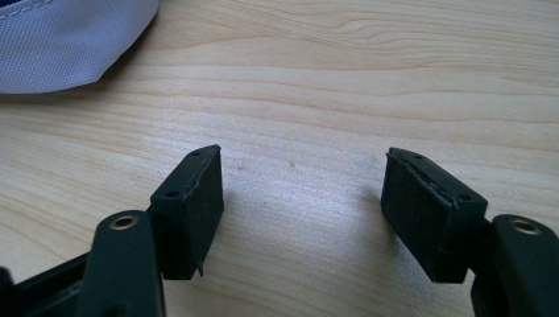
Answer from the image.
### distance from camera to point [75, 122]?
That's 12.5 cm.

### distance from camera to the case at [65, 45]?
That's 11.0 cm.

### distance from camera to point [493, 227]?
That's 6.0 cm.

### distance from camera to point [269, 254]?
That's 9.8 cm.

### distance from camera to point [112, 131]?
That's 12.3 cm.

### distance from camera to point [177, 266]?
That's 6.8 cm.

